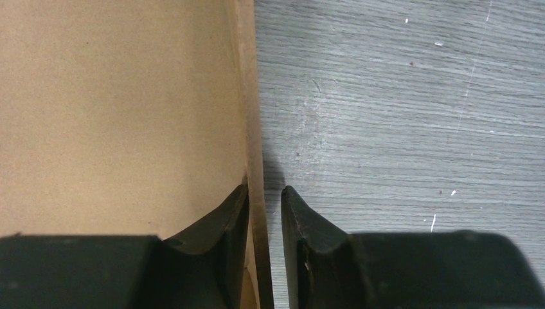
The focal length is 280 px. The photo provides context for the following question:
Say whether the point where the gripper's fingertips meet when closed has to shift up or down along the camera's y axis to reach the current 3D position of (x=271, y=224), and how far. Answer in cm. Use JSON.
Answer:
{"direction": "down", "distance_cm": 2.1}

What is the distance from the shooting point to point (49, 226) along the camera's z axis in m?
0.142

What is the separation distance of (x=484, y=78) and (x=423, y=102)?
35 millimetres

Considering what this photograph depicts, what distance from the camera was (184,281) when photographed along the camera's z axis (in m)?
0.049

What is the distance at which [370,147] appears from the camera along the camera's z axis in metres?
0.154

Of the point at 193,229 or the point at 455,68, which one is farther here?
the point at 455,68

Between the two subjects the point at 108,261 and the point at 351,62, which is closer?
the point at 108,261

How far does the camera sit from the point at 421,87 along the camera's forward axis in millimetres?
145

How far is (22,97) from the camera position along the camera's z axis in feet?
0.396

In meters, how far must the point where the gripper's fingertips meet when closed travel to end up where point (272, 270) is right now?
0.060

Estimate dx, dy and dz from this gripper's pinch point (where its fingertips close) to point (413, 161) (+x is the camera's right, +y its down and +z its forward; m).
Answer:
(0.087, -0.016, 0.011)

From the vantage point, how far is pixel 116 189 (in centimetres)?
13.9

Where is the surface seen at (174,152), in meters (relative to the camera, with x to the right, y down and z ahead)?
(-0.046, -0.003, 0.136)

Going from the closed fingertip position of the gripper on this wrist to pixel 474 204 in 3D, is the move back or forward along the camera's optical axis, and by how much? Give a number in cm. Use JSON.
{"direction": "forward", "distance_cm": 2.9}

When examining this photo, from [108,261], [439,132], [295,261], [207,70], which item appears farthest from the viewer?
[439,132]

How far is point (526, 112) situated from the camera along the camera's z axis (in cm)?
15.9

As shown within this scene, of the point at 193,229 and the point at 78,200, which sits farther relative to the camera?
the point at 78,200

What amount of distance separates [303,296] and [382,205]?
4.71 inches

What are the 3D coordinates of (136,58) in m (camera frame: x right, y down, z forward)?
(-0.058, -0.043, 0.120)

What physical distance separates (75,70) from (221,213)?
90 mm

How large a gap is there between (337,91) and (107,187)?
125 millimetres

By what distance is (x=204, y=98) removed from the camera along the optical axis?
0.424 feet

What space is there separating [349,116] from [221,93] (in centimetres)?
6.7

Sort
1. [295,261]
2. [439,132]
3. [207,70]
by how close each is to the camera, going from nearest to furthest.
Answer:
[295,261], [207,70], [439,132]

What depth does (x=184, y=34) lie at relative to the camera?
4.70 inches

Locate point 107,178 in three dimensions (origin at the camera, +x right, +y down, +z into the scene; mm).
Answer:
(-80, 10, 137)

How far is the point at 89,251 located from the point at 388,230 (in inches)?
6.98
